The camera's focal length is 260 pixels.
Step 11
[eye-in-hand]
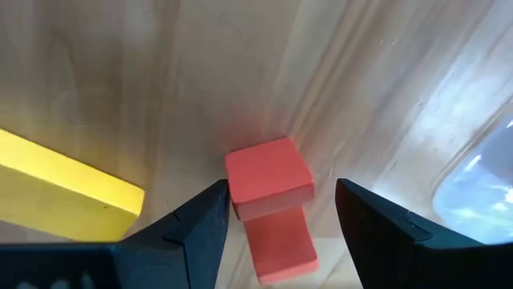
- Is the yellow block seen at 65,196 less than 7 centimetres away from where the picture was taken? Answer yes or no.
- No
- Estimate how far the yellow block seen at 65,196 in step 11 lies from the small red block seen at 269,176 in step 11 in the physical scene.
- Roughly 7.3 centimetres
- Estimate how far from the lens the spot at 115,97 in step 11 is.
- Roughly 9.0 centimetres
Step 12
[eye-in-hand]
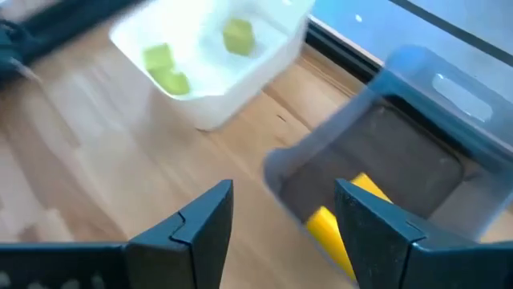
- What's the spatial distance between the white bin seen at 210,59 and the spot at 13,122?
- Roughly 27.3 centimetres
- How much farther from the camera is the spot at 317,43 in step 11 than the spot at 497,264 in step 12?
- 5.4 centimetres
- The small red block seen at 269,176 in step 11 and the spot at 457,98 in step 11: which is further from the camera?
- The spot at 457,98 in step 11
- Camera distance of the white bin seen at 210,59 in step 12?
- Roughly 35.9 centimetres
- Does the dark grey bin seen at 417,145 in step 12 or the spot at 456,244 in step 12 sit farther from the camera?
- The dark grey bin seen at 417,145 in step 12
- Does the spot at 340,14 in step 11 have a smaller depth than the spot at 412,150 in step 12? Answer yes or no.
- Yes
